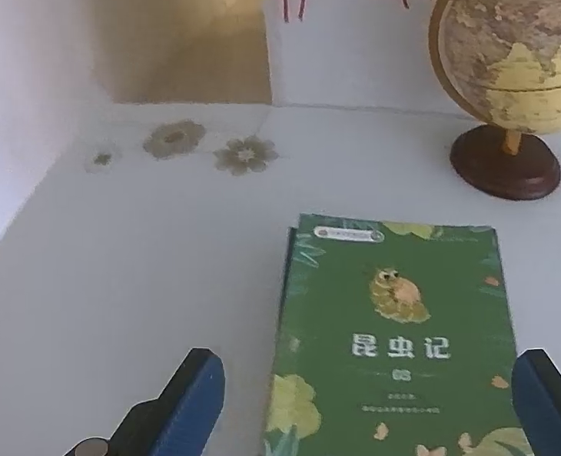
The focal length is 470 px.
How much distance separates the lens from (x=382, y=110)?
62.5 centimetres

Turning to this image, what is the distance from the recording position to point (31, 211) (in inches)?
21.67

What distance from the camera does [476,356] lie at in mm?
290

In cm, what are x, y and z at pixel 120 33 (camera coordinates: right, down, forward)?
(-78.1, -89.3, 199.6)

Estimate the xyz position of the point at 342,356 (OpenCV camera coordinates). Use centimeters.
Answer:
(4.0, 8.5, 30.4)

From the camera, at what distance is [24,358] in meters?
0.40

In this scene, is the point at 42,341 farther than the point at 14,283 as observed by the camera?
No

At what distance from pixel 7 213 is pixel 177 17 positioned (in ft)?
5.22

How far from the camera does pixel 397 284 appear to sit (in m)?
0.34

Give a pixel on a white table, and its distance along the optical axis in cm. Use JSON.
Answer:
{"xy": [62, 334], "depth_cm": 41.2}

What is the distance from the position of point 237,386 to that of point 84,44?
72.28 inches

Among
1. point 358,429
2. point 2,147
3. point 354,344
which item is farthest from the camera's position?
point 2,147

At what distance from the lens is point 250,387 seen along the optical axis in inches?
14.14

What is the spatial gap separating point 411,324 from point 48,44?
5.724 ft

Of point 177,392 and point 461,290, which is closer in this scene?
point 177,392

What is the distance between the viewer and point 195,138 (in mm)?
617

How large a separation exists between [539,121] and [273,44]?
35.5 centimetres

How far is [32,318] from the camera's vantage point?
16.87 inches
